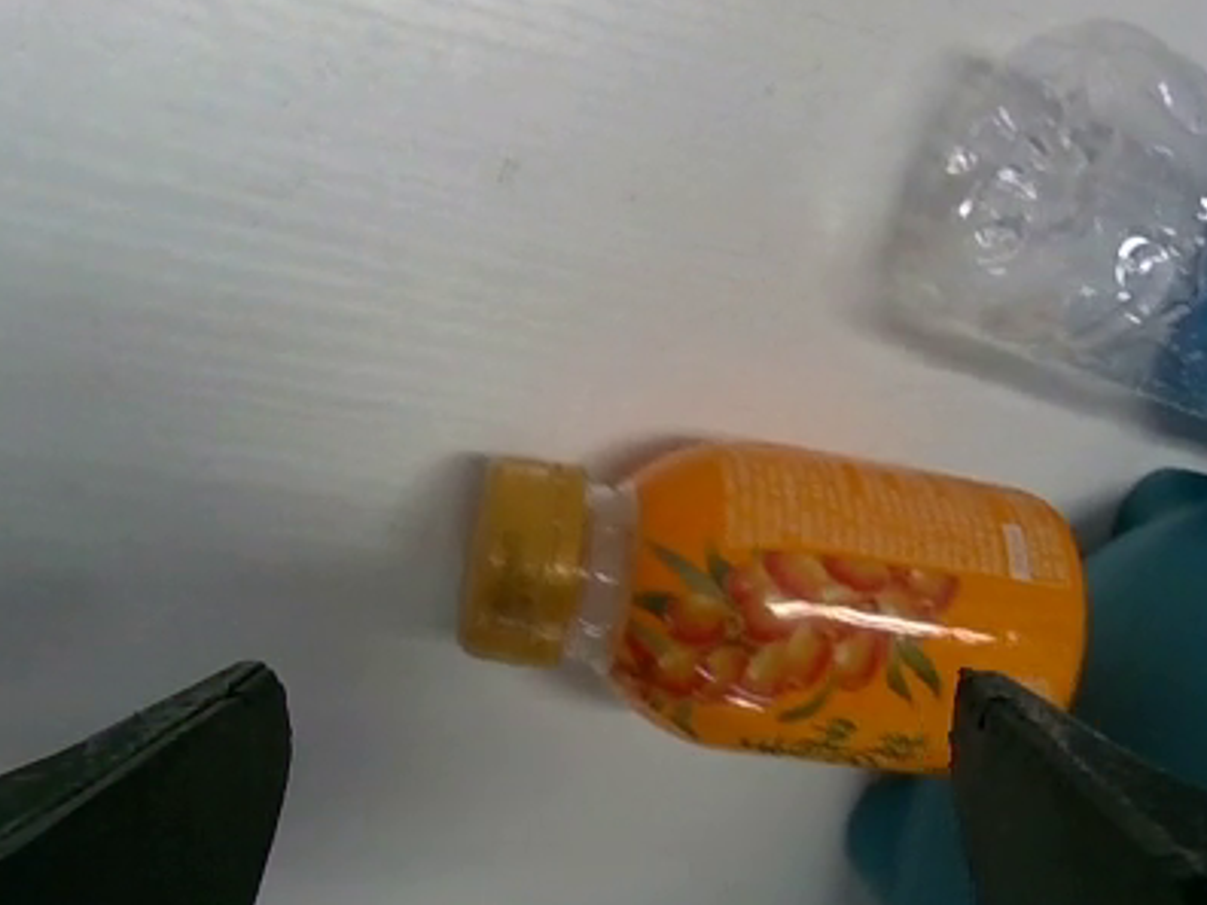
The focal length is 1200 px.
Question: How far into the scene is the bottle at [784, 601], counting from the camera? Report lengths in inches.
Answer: The camera is separated from the bottle at [784, 601] by 8.5 in.

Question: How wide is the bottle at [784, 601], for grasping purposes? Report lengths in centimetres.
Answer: The physical width of the bottle at [784, 601] comes out to 5.8 cm.

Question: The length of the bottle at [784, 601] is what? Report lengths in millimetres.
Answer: At full length, the bottle at [784, 601] measures close to 118 mm.

